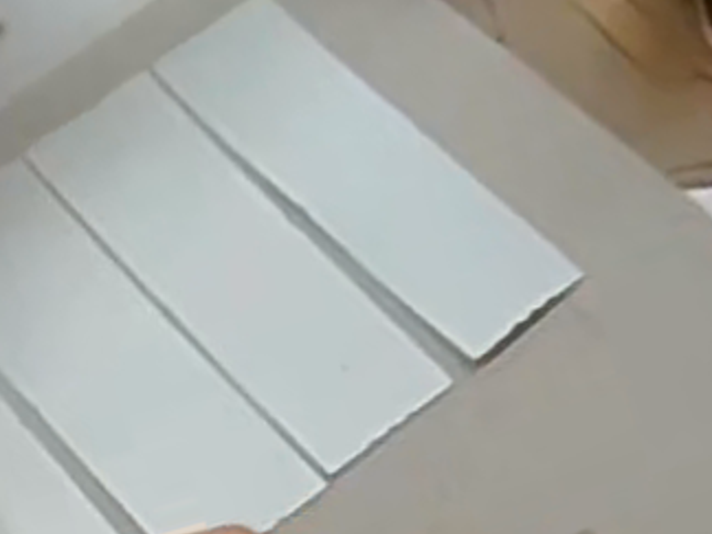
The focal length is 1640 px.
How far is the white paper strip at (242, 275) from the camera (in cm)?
51.5
